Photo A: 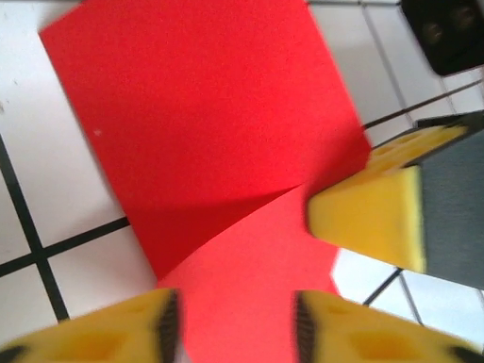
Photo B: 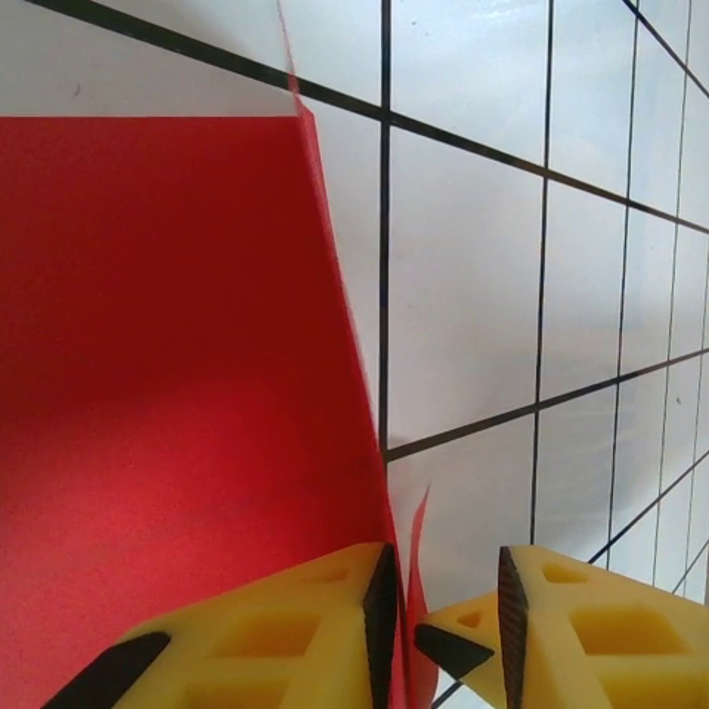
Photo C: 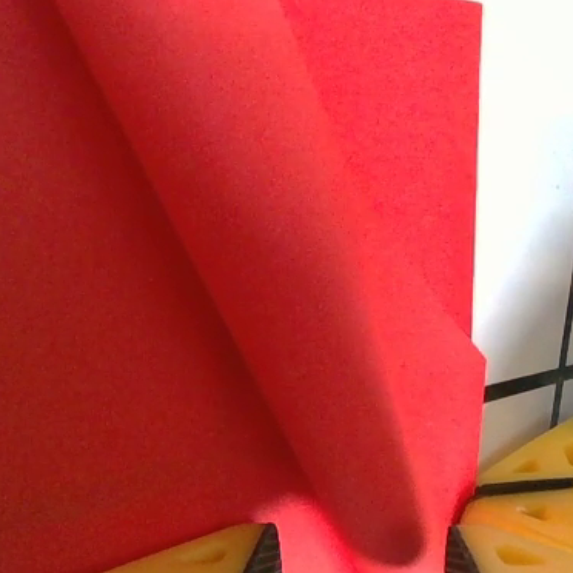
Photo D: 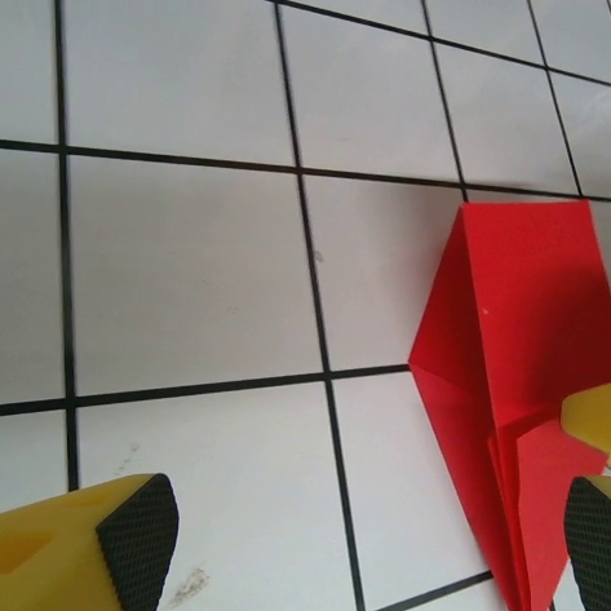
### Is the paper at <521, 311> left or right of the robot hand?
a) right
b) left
a)

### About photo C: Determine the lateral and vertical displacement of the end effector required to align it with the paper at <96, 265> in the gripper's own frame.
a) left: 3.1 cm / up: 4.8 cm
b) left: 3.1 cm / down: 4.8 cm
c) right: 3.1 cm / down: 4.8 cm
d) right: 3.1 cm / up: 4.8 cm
a)

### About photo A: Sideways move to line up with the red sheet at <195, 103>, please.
Left: 1.5 cm

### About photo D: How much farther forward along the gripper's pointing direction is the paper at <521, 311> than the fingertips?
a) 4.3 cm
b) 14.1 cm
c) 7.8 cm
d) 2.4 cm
b)

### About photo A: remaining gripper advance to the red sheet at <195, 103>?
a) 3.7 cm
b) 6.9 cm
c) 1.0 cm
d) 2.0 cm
b)

